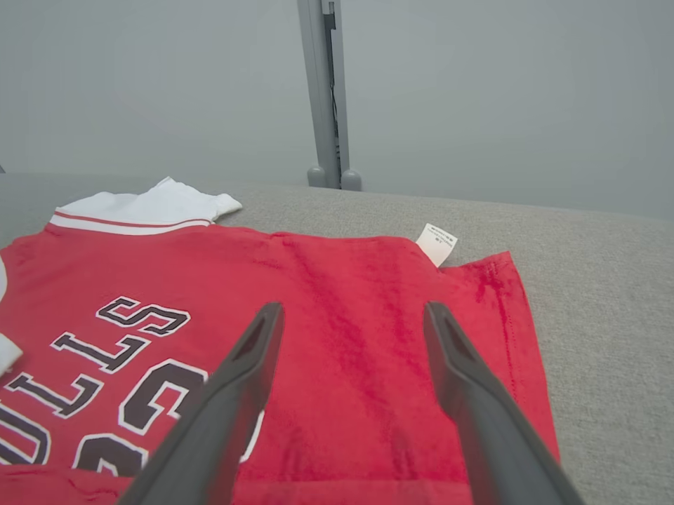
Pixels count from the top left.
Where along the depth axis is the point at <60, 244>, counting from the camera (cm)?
31 cm
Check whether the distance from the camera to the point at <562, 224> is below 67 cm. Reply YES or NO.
YES
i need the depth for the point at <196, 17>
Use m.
0.60 m
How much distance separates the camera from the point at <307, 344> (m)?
0.20 m
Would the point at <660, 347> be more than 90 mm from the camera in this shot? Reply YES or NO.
YES
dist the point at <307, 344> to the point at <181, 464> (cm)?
15 cm
